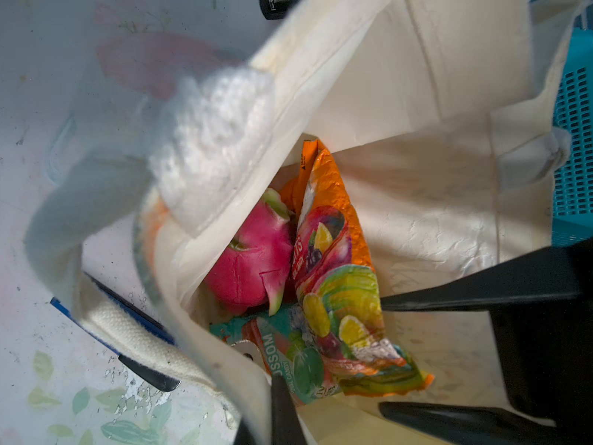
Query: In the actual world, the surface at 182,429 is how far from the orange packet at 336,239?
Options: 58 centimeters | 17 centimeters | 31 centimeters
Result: 31 centimeters
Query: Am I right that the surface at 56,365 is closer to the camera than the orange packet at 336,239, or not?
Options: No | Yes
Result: No
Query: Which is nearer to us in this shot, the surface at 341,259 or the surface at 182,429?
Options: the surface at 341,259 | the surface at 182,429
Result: the surface at 341,259
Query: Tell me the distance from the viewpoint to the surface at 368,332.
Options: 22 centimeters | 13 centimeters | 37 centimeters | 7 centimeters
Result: 13 centimeters
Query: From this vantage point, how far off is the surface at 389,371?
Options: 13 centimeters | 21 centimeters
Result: 13 centimeters
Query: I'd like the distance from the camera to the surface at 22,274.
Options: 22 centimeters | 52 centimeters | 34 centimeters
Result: 22 centimeters
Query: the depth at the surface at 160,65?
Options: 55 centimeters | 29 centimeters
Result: 29 centimeters
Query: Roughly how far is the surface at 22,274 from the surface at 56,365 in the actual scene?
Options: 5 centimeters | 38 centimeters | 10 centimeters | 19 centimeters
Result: 10 centimeters
